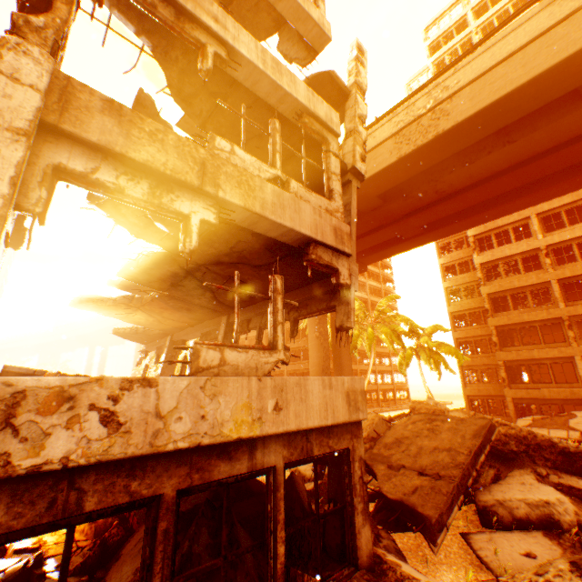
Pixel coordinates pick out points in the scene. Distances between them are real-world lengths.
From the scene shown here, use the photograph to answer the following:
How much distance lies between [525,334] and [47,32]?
1668 inches

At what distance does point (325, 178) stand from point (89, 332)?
73531 millimetres

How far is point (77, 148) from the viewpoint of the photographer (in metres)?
2.98

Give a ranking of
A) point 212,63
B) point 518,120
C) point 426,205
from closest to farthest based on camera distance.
point 212,63
point 518,120
point 426,205

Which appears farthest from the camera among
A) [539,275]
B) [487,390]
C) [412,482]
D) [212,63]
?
[487,390]

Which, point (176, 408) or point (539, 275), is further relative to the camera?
point (539, 275)

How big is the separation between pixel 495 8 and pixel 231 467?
158ft

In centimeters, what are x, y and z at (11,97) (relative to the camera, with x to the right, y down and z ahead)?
(-246, -170, 256)

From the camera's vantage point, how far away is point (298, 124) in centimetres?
605

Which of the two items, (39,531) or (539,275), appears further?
(539,275)

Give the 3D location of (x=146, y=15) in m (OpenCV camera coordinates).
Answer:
(-2.27, -4.35, 4.59)

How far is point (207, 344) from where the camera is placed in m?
3.49

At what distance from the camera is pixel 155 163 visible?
135 inches

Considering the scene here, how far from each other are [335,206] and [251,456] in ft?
15.4

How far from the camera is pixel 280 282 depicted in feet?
14.6

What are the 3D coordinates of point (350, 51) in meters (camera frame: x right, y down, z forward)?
(2.02, -8.14, 9.88)

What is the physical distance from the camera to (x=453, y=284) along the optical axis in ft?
111

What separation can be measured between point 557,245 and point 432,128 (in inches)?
699

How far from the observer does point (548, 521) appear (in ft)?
18.7

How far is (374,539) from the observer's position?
4938 mm

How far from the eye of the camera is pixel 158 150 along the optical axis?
137 inches

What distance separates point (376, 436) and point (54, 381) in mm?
11508

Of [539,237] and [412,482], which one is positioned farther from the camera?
[539,237]
